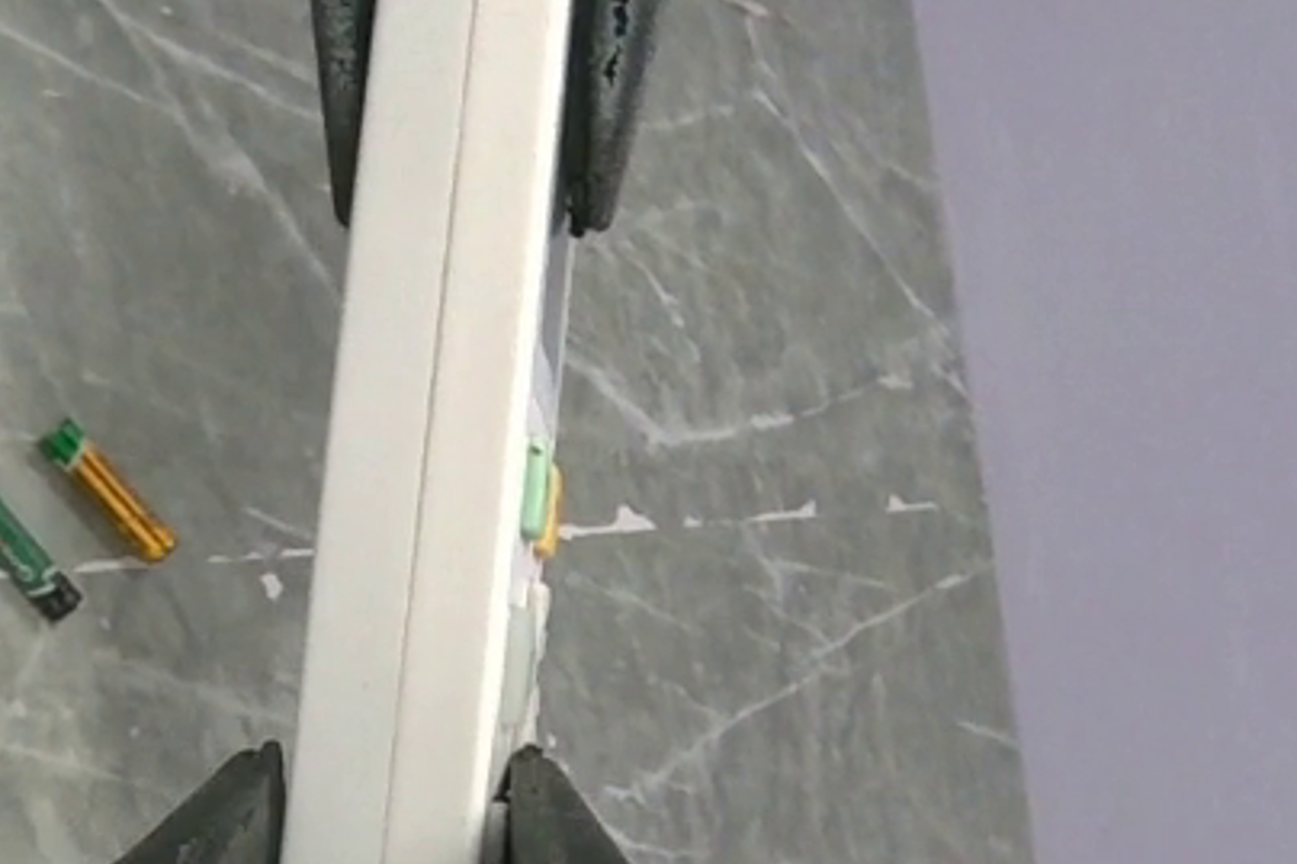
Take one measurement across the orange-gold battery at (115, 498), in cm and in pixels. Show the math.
Real size ≈ 4.1 cm
Endpoints: (55, 431), (164, 553)
Apparent size = sqrt((164 - 55)^2 + (553 - 431)^2) = 164 px
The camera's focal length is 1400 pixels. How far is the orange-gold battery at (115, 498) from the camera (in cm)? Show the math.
Distance from the camera = focal length * real size / apparent size = 1400 * 4.1 / 164 = 35.0 cm
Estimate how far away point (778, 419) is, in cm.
58.2
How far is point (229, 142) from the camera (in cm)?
40.1
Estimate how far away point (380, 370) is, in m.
0.134
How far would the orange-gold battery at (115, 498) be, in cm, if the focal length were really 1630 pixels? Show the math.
Distance from the camera = focal length * real size / apparent size = 1630 * 4.1 / 164 = 40.7 cm
